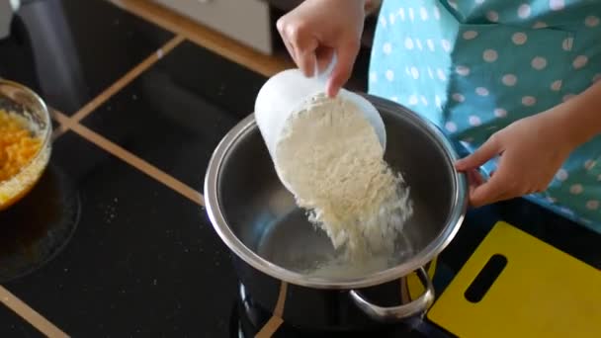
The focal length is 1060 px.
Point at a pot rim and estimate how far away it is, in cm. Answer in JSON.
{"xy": [318, 281], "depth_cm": 94.8}
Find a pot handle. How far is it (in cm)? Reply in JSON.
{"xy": [398, 309], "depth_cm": 98.3}
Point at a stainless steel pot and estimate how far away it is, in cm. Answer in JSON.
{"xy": [300, 243], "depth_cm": 115.2}
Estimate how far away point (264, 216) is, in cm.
117.3
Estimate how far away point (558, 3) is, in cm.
99.6
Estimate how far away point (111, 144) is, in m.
1.354
